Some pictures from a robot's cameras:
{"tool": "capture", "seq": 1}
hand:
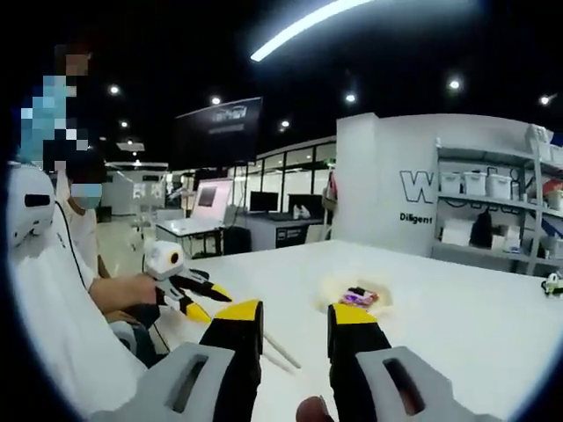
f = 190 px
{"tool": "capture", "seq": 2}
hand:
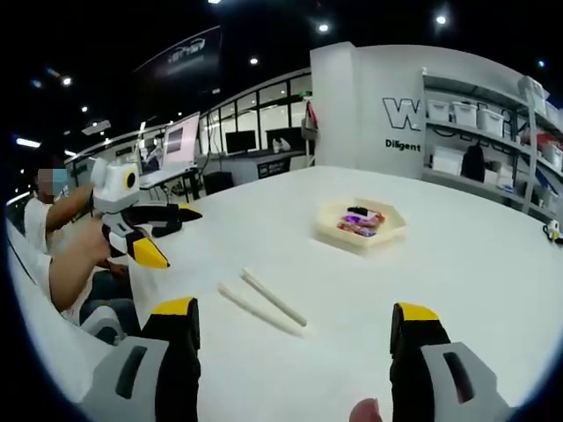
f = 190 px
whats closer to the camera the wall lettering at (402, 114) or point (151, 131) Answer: The wall lettering at (402, 114).
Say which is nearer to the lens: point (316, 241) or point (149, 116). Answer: Point (316, 241).
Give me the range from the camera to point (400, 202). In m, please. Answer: 0.56 meters.
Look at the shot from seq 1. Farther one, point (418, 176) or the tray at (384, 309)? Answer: Point (418, 176).
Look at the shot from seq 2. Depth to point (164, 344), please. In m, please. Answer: 0.05 meters.
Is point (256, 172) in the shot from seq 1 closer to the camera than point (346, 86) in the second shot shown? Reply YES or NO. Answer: NO.
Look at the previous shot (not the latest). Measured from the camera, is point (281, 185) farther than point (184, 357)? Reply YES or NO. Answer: YES.
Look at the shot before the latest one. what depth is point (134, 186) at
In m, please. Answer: 3.58 meters.
